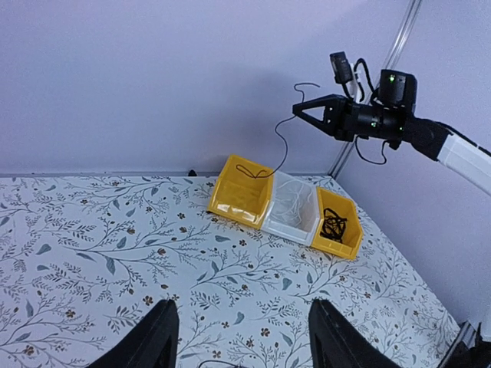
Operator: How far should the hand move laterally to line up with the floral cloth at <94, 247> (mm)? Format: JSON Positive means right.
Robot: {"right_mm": -266}
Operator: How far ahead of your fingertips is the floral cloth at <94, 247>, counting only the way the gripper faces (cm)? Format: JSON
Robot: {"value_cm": 25.2}
